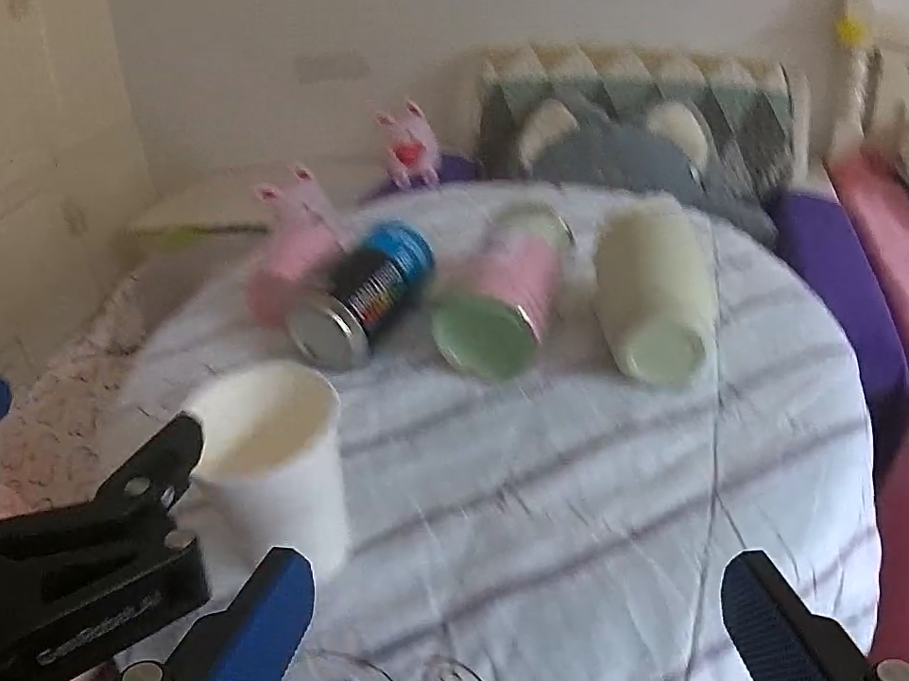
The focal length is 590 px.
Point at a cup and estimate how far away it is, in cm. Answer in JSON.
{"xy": [658, 298], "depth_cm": 32.1}
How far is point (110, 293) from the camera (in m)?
1.764
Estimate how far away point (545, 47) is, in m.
1.143
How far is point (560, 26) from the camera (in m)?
1.158
